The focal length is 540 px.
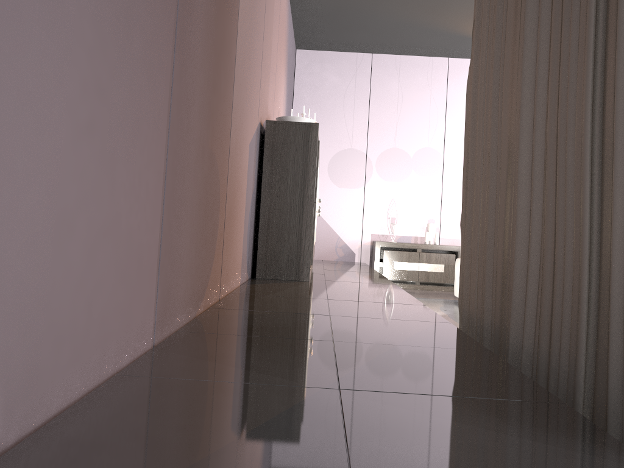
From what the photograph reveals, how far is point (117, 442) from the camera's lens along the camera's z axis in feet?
2.74

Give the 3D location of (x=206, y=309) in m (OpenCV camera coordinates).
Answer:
(-0.43, 0.42, 2.21)

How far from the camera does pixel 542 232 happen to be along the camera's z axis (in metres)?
1.76

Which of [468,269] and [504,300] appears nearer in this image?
[504,300]

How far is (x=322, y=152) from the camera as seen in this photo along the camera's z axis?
23.1 ft

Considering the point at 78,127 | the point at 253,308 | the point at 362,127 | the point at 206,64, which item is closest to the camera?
the point at 78,127

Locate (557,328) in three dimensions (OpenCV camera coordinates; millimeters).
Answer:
(732, 360, 1607)

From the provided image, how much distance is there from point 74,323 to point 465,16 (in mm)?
5613

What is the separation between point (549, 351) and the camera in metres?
1.64

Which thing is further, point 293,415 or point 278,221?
point 278,221

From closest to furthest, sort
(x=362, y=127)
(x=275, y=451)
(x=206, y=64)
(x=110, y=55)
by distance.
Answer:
(x=275, y=451)
(x=110, y=55)
(x=206, y=64)
(x=362, y=127)

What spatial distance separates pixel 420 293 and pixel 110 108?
214 inches

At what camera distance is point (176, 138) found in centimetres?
161

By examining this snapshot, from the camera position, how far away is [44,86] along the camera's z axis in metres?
0.84

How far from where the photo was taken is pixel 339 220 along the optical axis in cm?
698

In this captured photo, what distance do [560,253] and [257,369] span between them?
963 mm

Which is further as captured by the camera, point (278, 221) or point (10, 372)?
point (278, 221)

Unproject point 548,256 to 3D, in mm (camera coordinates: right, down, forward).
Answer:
(737, 153, 1684)

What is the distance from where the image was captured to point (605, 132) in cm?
140

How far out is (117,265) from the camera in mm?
1192

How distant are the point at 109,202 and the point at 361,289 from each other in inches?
92.6

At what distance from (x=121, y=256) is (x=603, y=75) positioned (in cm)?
133

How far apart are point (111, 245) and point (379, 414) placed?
2.14ft
